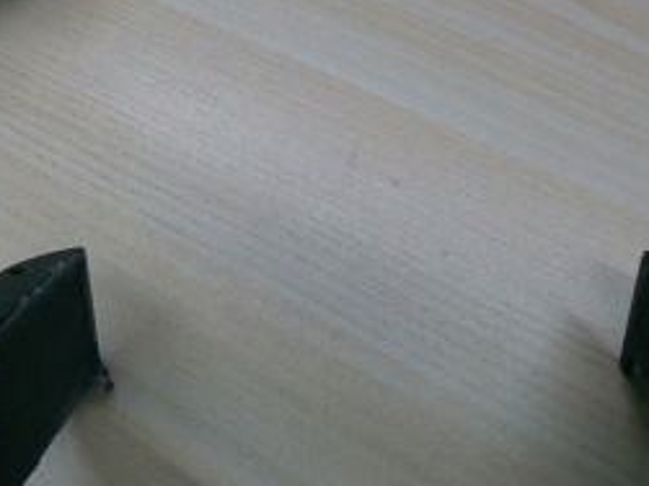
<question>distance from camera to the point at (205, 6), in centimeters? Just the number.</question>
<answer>13.6</answer>
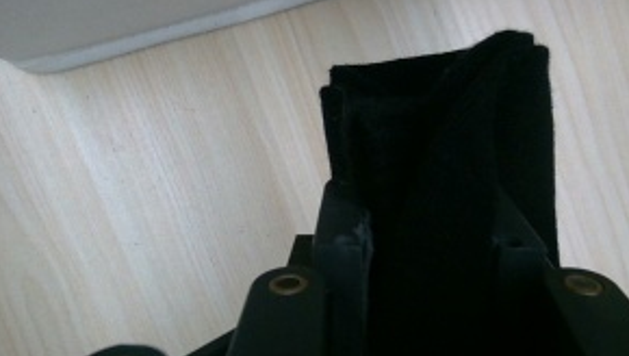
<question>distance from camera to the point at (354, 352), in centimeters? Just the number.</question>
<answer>7.9</answer>
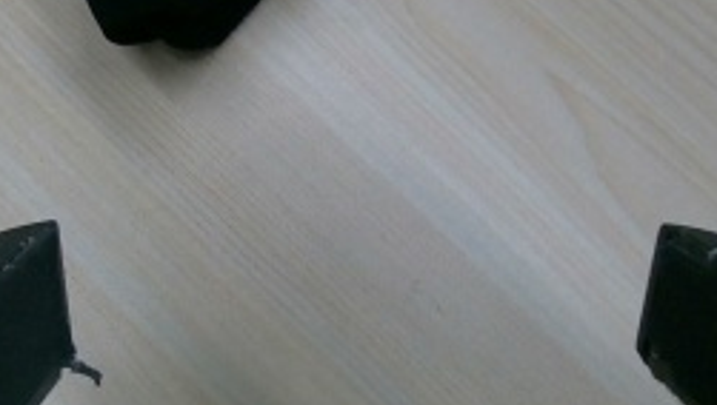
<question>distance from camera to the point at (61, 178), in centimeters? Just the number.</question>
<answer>16.8</answer>
